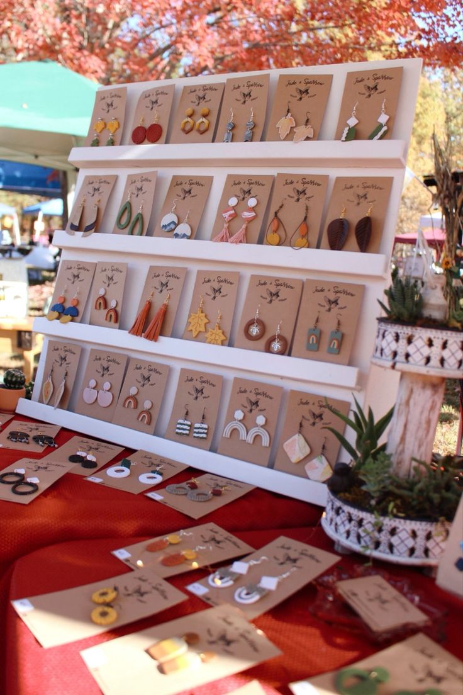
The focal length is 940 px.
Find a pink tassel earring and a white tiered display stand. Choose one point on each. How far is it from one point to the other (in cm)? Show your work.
Pink tassel earring: pixel (247, 220), depth ≈ 138.4 cm
White tiered display stand: pixel (236, 260), depth ≈ 137.6 cm
Difference in the image plane ≈ 6.3 cm
Depth difference = 138.4 - 137.6 = 0.8 cm
Distance = √(difference in the image plane² + depth difference²) = √(6.3² + 0.8²) = 6.4 cm
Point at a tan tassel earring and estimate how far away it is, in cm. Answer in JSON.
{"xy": [156, 322], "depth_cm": 143.9}
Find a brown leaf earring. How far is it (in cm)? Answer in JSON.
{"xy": [363, 231], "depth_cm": 128.7}
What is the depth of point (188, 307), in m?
1.445
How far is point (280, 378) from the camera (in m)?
1.346
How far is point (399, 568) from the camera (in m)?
1.110
